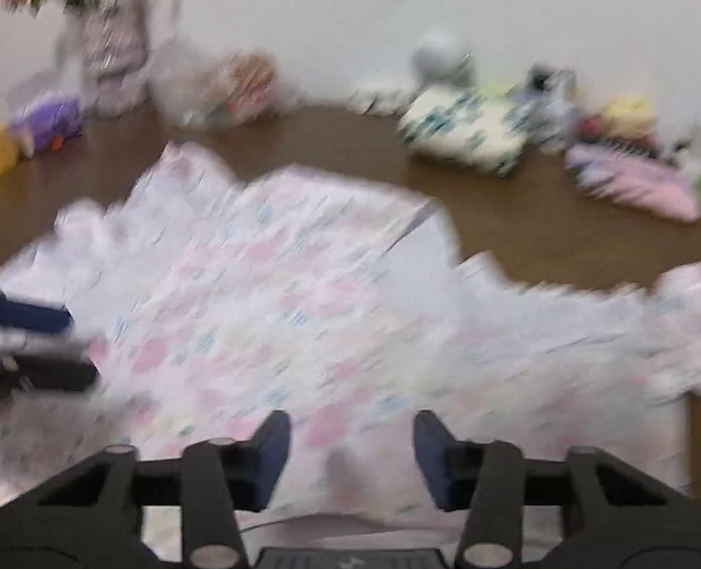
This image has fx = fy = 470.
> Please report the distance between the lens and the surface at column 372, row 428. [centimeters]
Approximately 20.9 centimeters
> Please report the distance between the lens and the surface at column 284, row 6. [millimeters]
Approximately 681 millimeters
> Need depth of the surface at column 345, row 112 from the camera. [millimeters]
Approximately 663 millimeters
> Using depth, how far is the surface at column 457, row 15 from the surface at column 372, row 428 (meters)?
Approximately 0.603 meters
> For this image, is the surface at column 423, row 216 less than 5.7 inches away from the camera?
No
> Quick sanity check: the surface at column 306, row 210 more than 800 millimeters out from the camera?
No
